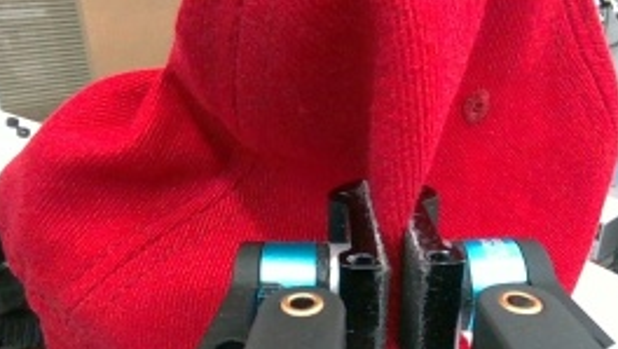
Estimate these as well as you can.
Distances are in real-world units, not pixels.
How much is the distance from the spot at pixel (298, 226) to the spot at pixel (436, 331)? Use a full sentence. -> The spot at pixel (298, 226) and the spot at pixel (436, 331) are 4.8 cm apart.
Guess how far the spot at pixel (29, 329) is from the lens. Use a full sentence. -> The z-distance from the camera to the spot at pixel (29, 329) is 18.4 cm.
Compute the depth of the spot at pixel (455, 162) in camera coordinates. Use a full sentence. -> Measured from the camera, the spot at pixel (455, 162) is 12.3 cm away.
